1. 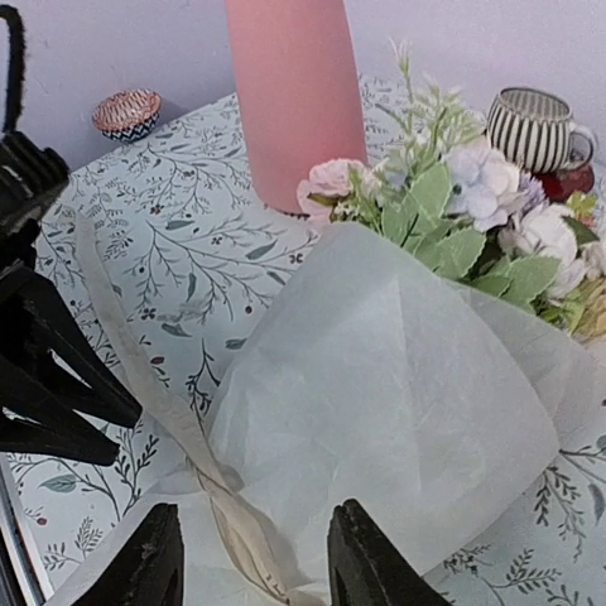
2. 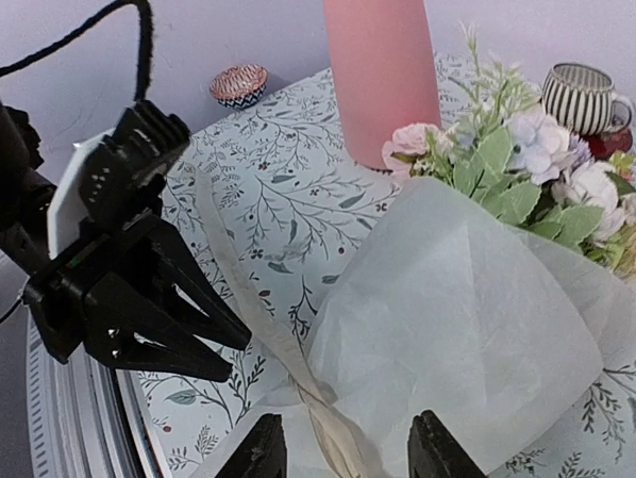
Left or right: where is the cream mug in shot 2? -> right
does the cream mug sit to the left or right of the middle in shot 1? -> right
